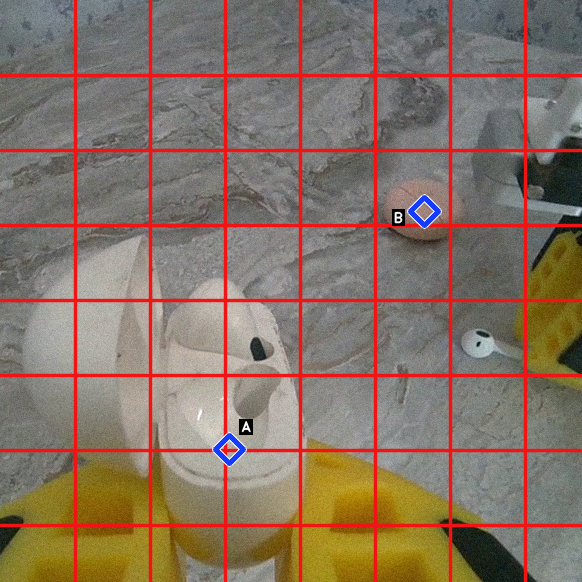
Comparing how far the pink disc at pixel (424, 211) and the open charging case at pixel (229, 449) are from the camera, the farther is the pink disc.
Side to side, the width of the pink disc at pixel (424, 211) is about 5 cm.
